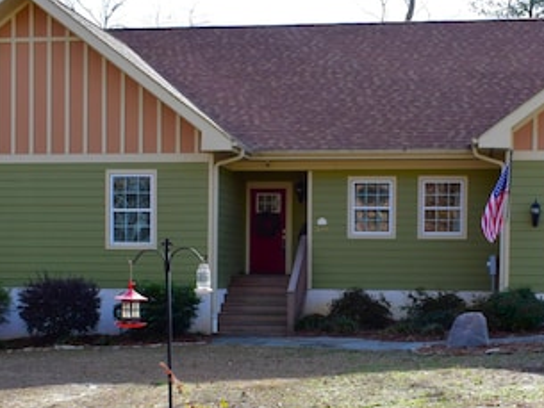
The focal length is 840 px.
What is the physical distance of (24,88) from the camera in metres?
15.8

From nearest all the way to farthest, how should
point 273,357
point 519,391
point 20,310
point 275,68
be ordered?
1. point 519,391
2. point 273,357
3. point 20,310
4. point 275,68

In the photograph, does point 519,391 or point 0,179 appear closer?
point 519,391

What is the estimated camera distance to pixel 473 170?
50.3ft

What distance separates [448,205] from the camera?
15508 mm

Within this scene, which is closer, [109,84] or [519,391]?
[519,391]

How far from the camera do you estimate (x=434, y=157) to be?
15.0 metres

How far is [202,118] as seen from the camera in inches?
572

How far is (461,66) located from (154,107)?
6647 millimetres

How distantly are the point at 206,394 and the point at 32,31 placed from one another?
914cm

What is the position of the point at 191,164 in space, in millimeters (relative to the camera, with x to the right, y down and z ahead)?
(-1403, -688, 15203)

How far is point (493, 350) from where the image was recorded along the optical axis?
11531 millimetres

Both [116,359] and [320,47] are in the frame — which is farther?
[320,47]

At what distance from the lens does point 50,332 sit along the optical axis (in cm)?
1498

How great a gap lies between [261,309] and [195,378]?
5305mm

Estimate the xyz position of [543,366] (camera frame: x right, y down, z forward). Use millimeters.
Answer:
(3312, 1983, 9957)

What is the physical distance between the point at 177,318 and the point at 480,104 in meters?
7.07

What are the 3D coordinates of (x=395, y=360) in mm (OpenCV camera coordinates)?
(1666, 2127, 11226)

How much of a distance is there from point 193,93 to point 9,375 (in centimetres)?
759

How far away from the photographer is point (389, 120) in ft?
52.4

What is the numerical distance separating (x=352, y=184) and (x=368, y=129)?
108cm

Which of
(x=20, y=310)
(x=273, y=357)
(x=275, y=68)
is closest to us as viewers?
(x=273, y=357)

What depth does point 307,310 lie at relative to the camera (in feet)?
51.6
